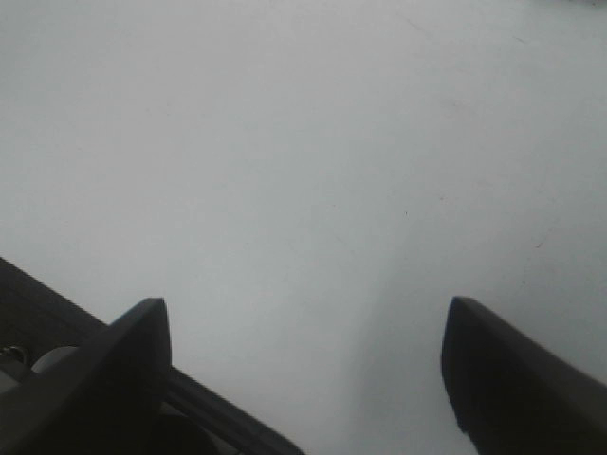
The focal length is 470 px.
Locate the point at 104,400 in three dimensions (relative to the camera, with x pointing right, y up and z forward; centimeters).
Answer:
(-3.6, -3.5, 8.7)

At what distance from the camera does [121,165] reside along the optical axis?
330mm

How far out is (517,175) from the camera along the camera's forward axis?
289 mm

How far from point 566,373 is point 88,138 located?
333 mm

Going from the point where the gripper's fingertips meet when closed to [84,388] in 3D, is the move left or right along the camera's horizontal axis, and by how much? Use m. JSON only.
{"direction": "left", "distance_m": 0.036}

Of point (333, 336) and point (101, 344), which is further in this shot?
point (333, 336)

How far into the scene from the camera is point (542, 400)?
7.8 cm

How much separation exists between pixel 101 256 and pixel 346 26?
229mm

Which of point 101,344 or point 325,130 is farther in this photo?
point 325,130

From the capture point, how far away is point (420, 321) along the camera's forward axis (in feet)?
0.908

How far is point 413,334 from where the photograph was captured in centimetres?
27.6

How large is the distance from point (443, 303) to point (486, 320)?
0.179 m

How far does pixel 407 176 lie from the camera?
11.77 inches

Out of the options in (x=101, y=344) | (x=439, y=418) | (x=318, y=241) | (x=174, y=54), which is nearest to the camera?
(x=101, y=344)

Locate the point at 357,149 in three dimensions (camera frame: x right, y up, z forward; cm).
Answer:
(3.5, 3.9, 30.8)

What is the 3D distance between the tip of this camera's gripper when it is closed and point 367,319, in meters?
0.169

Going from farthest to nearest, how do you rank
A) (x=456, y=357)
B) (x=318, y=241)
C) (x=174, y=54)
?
(x=174, y=54) → (x=318, y=241) → (x=456, y=357)

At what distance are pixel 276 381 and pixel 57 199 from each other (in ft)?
0.643

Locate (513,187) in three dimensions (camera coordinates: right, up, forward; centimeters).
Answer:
(12.7, 1.3, 28.8)

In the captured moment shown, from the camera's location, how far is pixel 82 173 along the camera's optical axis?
0.333 meters

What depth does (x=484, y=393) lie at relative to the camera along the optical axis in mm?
99

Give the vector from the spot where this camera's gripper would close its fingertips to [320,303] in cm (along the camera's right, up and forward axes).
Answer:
(1.0, -2.6, 16.7)

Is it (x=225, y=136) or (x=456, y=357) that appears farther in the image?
(x=225, y=136)

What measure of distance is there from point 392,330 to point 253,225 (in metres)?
0.107

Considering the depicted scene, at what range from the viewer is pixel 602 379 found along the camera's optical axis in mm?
256

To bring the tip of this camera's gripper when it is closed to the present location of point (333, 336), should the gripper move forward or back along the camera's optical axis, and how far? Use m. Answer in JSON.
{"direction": "forward", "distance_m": 0.162}

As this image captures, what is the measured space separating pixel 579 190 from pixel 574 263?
44 mm
